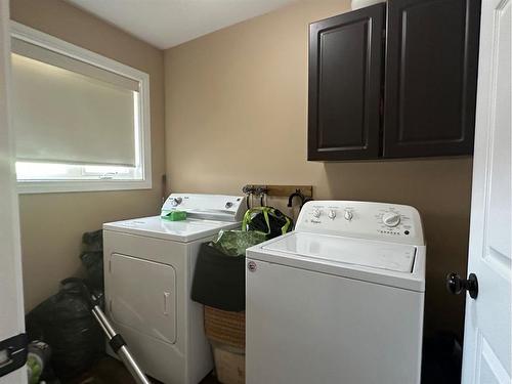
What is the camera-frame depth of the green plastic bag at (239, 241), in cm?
152.3
